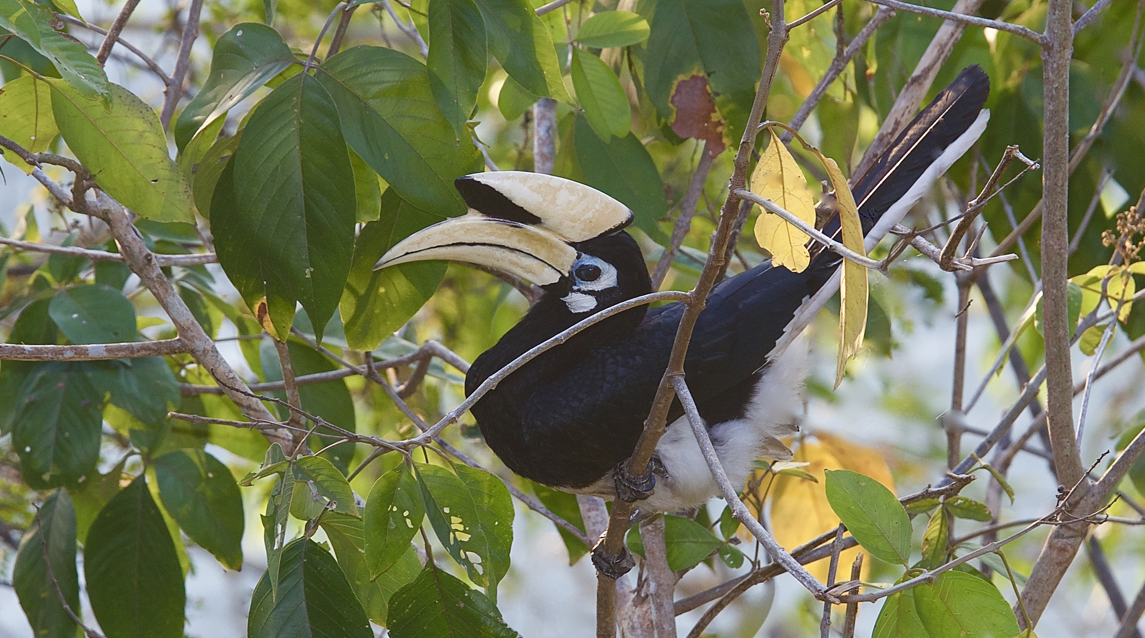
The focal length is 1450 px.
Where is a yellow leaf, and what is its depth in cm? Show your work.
Location: (850, 270)
Opposite edges: (834, 160), (838, 385)
Size in the image = √((838 - 834)² + (385 - 160)²) = 225 px
Real size ≈ 15.3 cm
Depth = focal length · real size / size in the image = 1450 · 15.3 / 225 = 98.6 cm
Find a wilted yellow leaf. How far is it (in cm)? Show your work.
Location: (787, 197)
Opposite edges: (772, 130), (792, 270)
Size in the image = √((792 - 772)² + (270 - 130)²) = 141 px
Real size ≈ 9.9 cm
Depth = focal length · real size / size in the image = 1450 · 9.9 / 141 = 101.8 cm
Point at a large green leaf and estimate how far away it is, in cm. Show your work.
Location: (289, 206)
Opposite edges: (284, 337), (296, 75)
Size in the image = √((296 - 284)² + (337 - 75)²) = 262 px
Real size ≈ 21.1 cm
Depth = focal length · real size / size in the image = 1450 · 21.1 / 262 = 116.8 cm
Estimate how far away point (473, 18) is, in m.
1.191
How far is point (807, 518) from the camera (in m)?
1.715
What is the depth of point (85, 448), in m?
1.502
